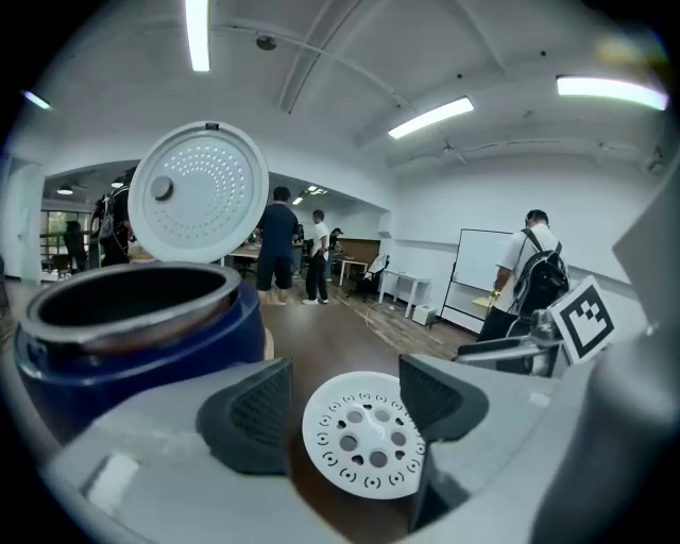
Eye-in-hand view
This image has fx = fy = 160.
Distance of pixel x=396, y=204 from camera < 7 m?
yes
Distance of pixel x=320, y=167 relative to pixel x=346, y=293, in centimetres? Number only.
264.9
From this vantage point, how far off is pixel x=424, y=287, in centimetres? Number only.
296.4
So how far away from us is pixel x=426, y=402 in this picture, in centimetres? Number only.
6.1
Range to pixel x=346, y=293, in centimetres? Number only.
360.6
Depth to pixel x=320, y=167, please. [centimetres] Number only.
257.6
